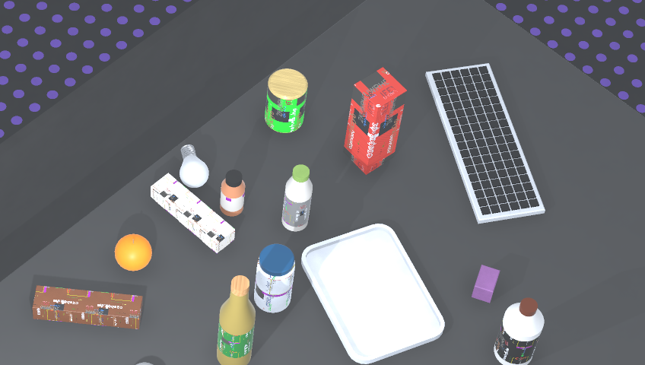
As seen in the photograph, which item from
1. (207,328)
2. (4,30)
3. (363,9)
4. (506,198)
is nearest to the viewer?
(207,328)

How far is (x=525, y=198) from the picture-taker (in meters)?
3.331

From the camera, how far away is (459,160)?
337.2 centimetres

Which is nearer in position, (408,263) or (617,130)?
(408,263)

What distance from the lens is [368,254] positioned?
3244 mm

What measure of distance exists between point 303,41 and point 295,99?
52.6 centimetres

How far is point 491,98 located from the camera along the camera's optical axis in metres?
3.464

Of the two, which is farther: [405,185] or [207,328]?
[405,185]

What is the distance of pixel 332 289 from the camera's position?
3.194 meters

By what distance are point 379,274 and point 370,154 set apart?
23.1 centimetres

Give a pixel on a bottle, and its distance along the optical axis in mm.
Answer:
(297, 199), 3182 mm

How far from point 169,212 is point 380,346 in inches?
18.27

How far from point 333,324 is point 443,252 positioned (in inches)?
10.32

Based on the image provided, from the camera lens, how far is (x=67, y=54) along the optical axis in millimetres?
4266

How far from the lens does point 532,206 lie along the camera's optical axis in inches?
130.78

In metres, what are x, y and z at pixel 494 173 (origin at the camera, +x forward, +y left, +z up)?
(3.358, -0.322, 0.016)

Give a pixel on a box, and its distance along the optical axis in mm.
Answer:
[374,120], 3219 mm

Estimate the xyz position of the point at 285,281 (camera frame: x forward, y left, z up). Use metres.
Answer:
(3.078, 0.063, -0.171)

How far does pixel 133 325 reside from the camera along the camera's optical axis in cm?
310.6
